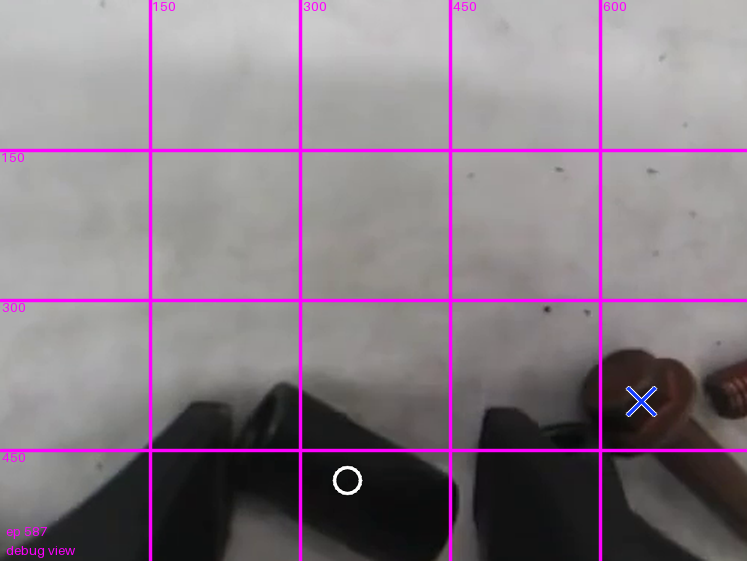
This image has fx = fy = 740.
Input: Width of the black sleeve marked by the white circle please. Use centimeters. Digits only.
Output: 1.7
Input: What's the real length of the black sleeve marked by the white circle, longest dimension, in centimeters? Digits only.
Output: 3.6
